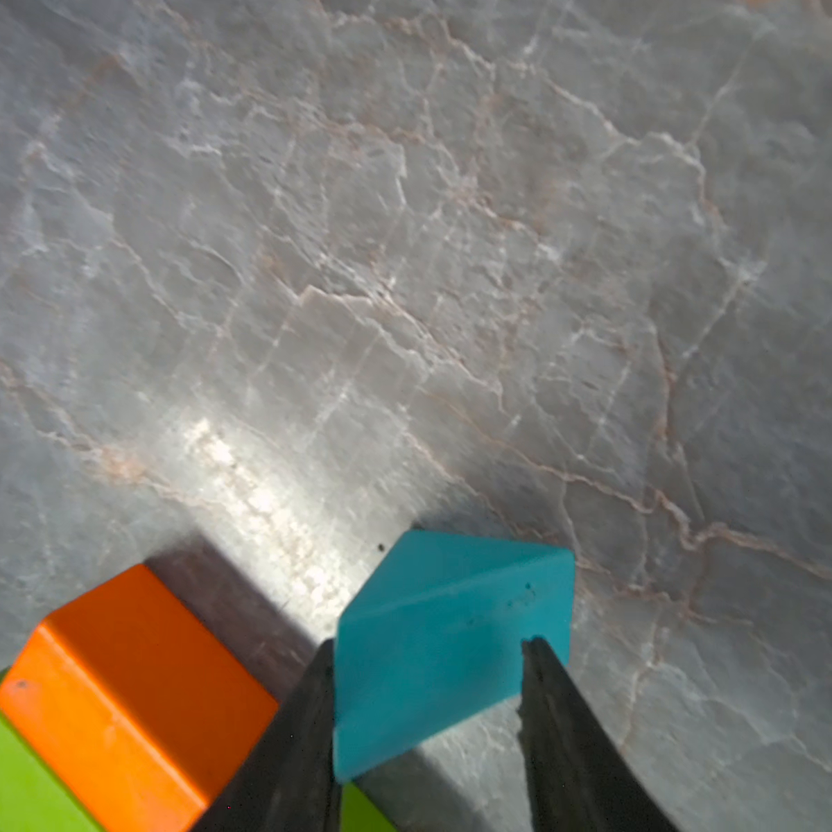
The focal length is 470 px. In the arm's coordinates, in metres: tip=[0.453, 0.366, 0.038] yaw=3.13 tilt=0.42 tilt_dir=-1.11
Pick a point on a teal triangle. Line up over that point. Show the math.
Teal triangle: at (451, 598)
Where the gripper would land: (430, 670)
Error right in the image ≈ 0.005 m
Error up in the image ≈ 0.017 m
Image right, in the arm's axes = (cos(yaw), sin(yaw)) = (cos(3.13), sin(3.13)) = (-1.000, 0.012)
Image up, in the arm's axes = (-sin(yaw), cos(yaw)) = (-0.012, -1.000)
Move = error right × image right + error up × image up = 0.005 × (-1.000, 0.012) + 0.017 × (-0.012, -1.000) = (-0.005, -0.017) m
New position = tip + move = (0.453, 0.366) + (-0.005, -0.017) = (0.448, 0.349) m
Length of the move = √((-0.005)² + (-0.017)²) = 0.018 m
Already lined up (within 0.02 m)? 0.018 < 0.02, so yes
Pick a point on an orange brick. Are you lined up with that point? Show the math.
Orange brick: at (127, 685)
Where the gripper would land: (430, 670)
Error right in the image ≈ -0.073 m
Error up in the image ≈ -0.014 m
Image right, in the arm's axes = (cos(yaw), sin(yaw)) = (cos(3.13), sin(3.13)) = (-1.000, 0.012)
Image up, in the arm's axes = (-sin(yaw), cos(yaw)) = (-0.012, -1.000)
Move = error right × image right + error up × image up = -0.073 × (-1.000, 0.012) + (-0.014) × (-0.012, -1.000) = (0.073, 0.013) m
New position = tip + move = (0.453, 0.366) + (0.073, 0.013) = (0.526, 0.379) m
Length of the move = √(0.073² + 0.013²) = 0.074 m
Lined up (within 0.02 m)? 0.074 ≥ 0.02, so no
